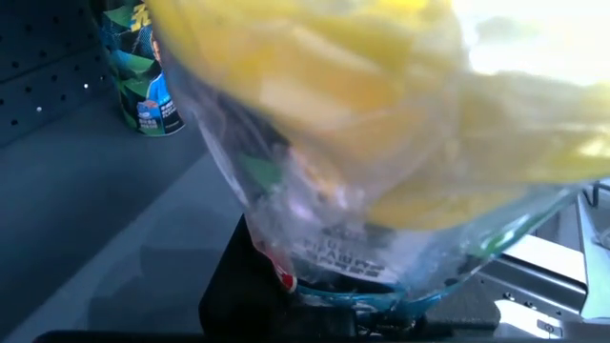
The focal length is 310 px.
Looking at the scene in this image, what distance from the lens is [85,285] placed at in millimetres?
232

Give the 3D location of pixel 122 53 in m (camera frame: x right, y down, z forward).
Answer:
(-0.158, -0.106, 0.266)

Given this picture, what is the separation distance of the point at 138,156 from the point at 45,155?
82 millimetres

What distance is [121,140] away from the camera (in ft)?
1.076

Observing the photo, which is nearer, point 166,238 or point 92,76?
point 166,238

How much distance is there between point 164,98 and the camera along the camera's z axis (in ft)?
1.031

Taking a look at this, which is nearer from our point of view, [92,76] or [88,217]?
[88,217]

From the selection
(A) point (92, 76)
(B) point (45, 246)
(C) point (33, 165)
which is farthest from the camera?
(A) point (92, 76)

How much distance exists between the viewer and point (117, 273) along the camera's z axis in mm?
241

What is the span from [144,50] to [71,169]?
13.1 cm

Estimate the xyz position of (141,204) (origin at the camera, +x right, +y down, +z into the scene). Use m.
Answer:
(-0.150, 0.024, 0.284)

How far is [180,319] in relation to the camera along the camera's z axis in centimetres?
23.0

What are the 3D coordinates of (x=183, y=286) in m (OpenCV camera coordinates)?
(-0.097, 0.085, 0.246)

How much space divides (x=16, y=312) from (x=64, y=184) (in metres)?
0.112

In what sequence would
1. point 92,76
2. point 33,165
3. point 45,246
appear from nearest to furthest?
1. point 45,246
2. point 33,165
3. point 92,76

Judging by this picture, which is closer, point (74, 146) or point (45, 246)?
point (45, 246)

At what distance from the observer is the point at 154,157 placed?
322 mm

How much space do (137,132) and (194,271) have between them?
177 millimetres

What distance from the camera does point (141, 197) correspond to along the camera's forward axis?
28.9 centimetres

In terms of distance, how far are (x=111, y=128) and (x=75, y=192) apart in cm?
8.8

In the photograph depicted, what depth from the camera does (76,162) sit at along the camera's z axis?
29.9cm

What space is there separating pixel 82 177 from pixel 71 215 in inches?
1.68

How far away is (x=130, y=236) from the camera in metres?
0.263
